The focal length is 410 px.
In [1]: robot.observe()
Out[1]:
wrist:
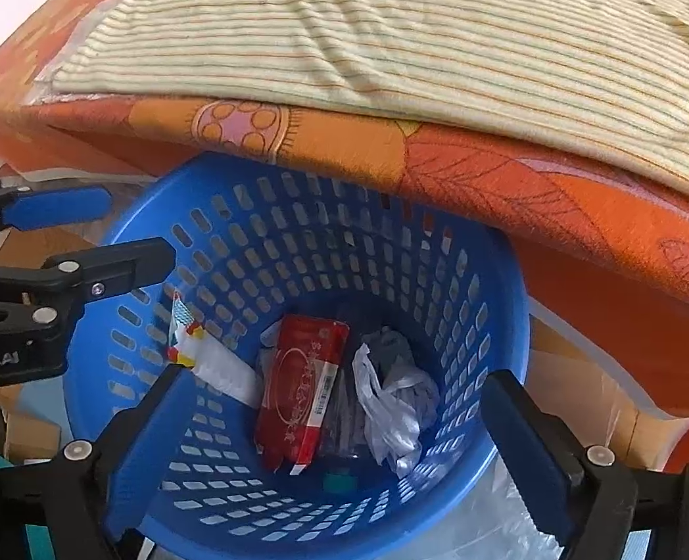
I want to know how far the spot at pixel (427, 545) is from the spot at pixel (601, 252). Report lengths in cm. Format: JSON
{"answer_cm": 34.1}
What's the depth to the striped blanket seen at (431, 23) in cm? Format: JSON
{"answer_cm": 17.5}
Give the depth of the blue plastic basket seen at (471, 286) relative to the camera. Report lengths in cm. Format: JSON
{"answer_cm": 22.8}
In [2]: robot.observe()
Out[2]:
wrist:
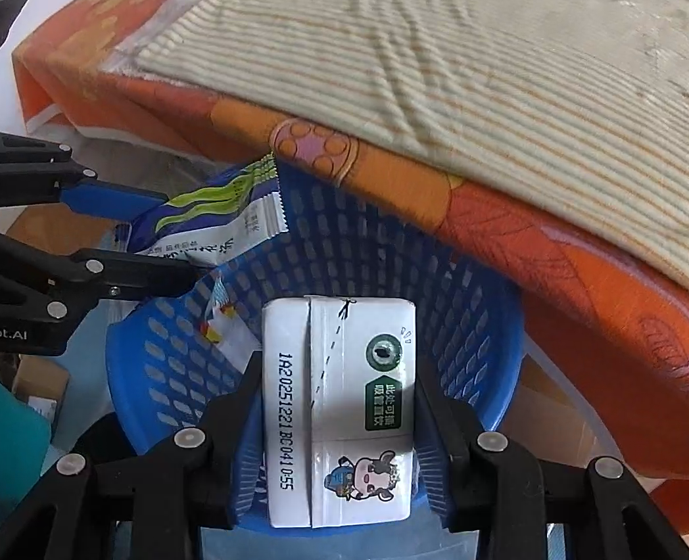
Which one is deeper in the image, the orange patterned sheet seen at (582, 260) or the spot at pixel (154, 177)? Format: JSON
{"answer": "spot at pixel (154, 177)"}
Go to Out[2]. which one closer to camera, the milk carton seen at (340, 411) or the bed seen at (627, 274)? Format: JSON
{"answer": "milk carton"}
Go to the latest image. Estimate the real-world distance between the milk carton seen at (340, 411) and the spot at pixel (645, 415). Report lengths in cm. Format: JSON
{"answer_cm": 21.9}
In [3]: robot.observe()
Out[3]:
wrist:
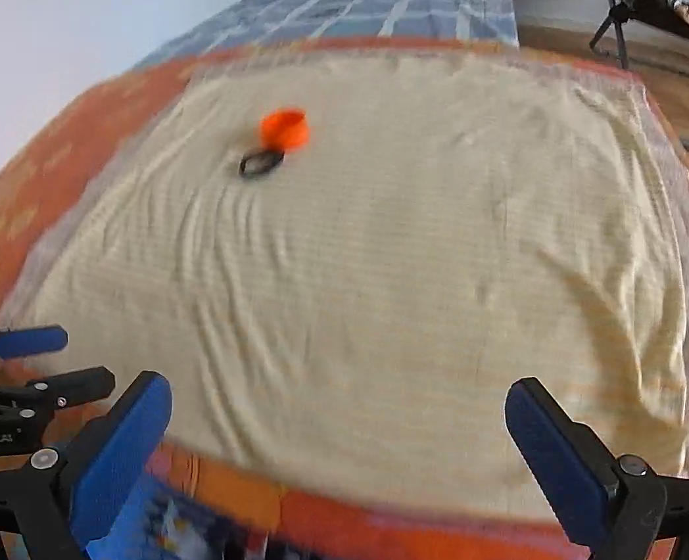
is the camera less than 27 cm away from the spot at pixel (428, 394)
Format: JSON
{"answer": true}
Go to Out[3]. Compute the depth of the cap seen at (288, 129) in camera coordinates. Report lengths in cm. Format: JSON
{"answer_cm": 35.5}
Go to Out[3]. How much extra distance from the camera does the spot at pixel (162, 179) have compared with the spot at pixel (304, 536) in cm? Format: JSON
{"answer_cm": 20.1}
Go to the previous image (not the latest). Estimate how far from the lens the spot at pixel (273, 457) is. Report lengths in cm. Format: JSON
{"answer_cm": 9.9}
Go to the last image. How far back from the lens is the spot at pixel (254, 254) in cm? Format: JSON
{"answer_cm": 29.2}
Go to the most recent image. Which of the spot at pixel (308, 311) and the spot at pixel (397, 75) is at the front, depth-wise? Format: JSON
{"answer": "spot at pixel (308, 311)"}
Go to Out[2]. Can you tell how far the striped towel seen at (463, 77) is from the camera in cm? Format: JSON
{"answer_cm": 21.3}
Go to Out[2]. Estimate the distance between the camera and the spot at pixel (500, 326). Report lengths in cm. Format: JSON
{"answer_cm": 21.7}
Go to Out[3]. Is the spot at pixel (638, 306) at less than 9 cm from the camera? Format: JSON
{"answer": false}
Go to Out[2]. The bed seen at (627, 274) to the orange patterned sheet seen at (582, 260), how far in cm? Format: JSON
{"answer_cm": 2.5}
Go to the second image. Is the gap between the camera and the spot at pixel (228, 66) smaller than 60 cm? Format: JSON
{"answer": true}
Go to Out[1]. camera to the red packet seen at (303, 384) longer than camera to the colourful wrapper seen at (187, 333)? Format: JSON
{"answer": true}
